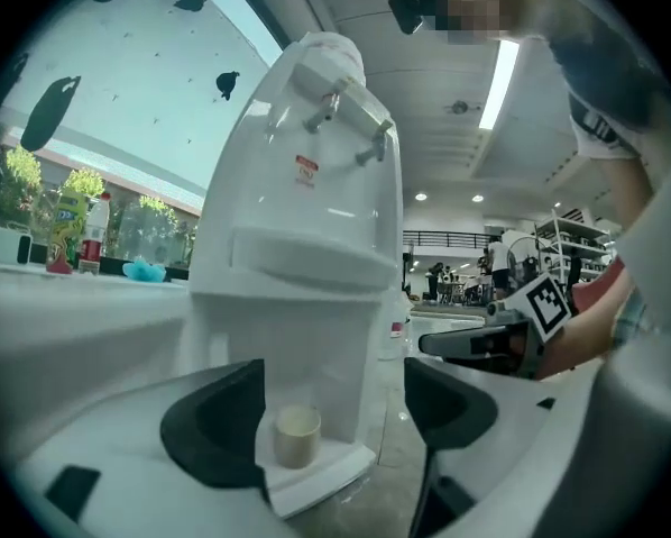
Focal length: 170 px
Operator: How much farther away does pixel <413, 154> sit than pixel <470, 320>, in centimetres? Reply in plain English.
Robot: Roughly 146.9 centimetres farther from the camera.
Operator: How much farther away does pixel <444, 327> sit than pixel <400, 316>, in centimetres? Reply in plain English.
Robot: Roughly 17.0 centimetres farther from the camera.
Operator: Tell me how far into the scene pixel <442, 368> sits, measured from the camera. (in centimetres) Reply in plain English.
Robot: 5.7 centimetres.
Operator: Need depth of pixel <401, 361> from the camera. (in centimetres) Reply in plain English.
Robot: Its depth is about 92.7 centimetres.
